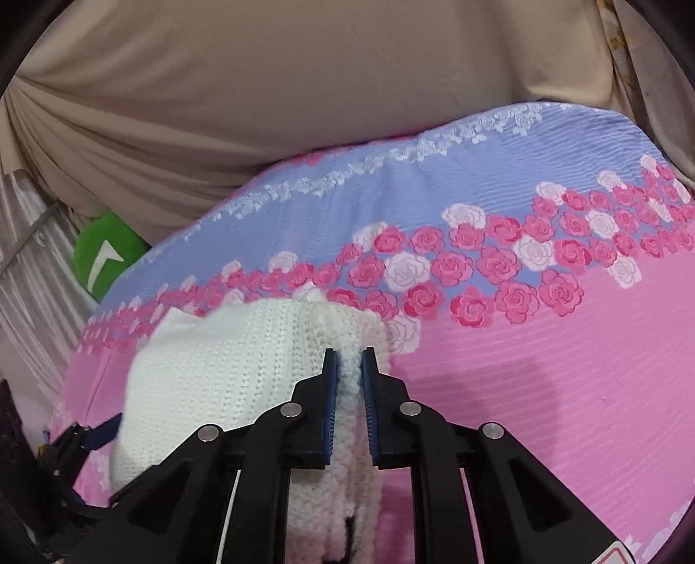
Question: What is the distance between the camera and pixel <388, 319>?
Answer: I'd say 7.4in.

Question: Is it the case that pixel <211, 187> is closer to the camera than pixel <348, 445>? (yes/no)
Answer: no

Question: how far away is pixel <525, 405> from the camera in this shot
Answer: Roughly 4.6in from the viewpoint.

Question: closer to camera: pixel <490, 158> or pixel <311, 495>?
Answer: Pretty sure it's pixel <311, 495>.

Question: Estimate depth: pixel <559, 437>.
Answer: 3.8in, roughly.

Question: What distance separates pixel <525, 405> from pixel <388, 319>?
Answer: About 4.3in apart.

